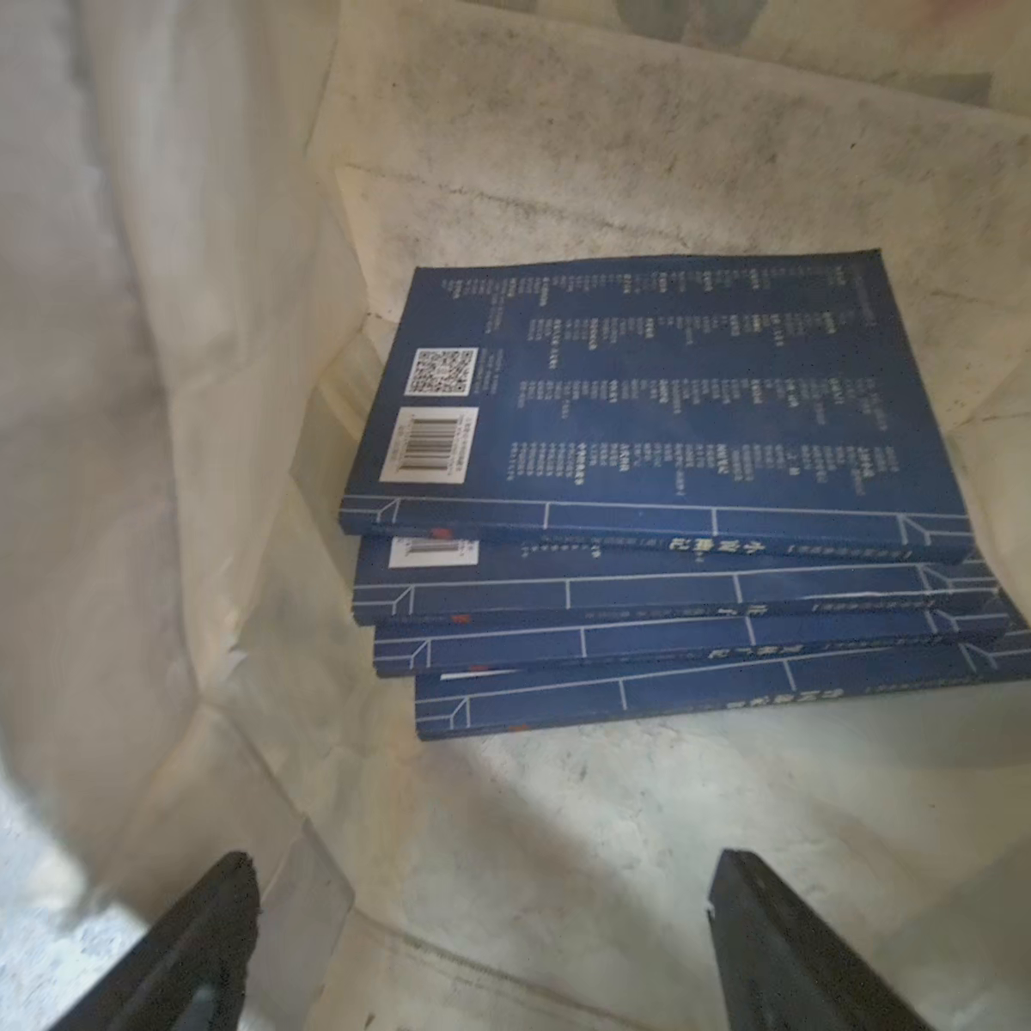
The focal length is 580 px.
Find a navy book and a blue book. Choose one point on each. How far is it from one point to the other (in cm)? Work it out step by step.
Navy book: pixel (431, 649), depth ≈ 17.8 cm
Blue book: pixel (631, 402), depth ≈ 18.8 cm
Gap in the image plane ≈ 9.7 cm
Depth gap = 18.8 − 17.8 = 1.0 cm
Straight-line distance = √(gap in the image plane² + depth gap²) = √(9.7² + 1.0²) = 9.8 cm
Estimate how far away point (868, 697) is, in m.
0.186
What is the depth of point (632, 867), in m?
0.173
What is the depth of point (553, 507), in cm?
17.3
